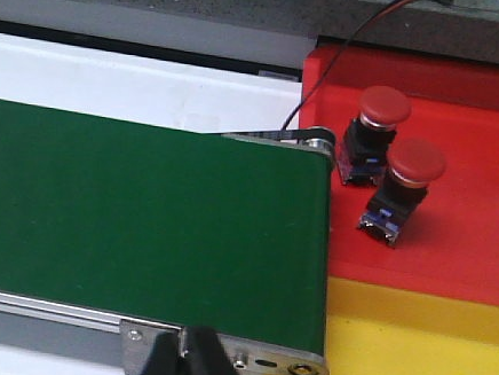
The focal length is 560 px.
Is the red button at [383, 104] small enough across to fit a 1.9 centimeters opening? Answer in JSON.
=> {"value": false}
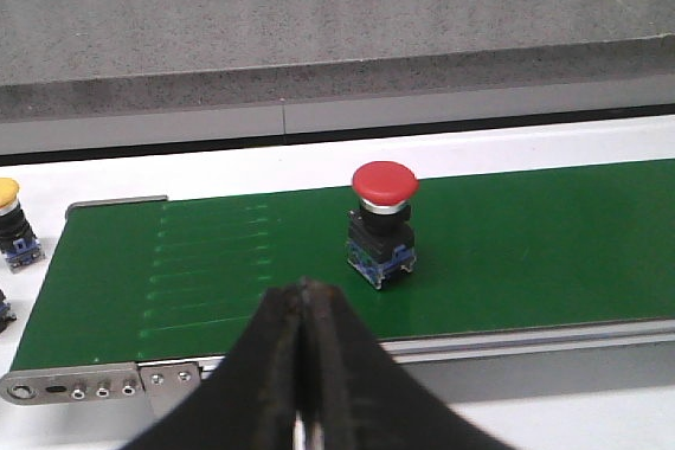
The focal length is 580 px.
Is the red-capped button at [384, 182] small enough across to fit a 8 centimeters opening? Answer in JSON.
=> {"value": true}
